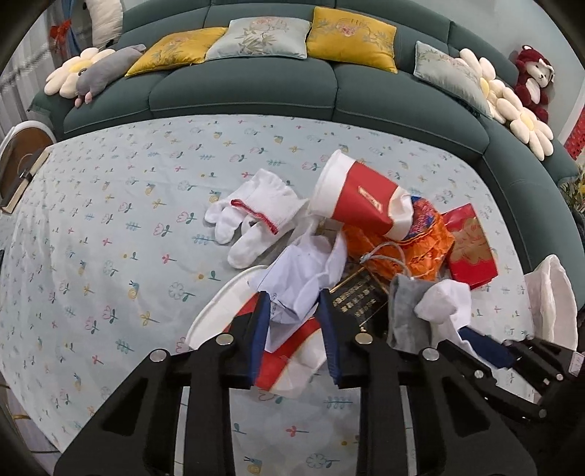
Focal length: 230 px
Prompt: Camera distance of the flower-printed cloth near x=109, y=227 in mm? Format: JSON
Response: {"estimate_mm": 208}

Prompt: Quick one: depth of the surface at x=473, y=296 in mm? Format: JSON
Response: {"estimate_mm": 194}

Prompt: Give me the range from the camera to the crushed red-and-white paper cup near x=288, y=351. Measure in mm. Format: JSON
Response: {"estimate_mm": 126}

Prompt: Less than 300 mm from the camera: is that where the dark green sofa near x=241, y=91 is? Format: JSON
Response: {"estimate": false}

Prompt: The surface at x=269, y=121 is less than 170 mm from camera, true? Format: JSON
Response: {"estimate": false}

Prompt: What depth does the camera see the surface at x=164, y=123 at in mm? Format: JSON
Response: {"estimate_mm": 329}

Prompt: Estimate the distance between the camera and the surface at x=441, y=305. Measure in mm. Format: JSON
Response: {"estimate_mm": 135}

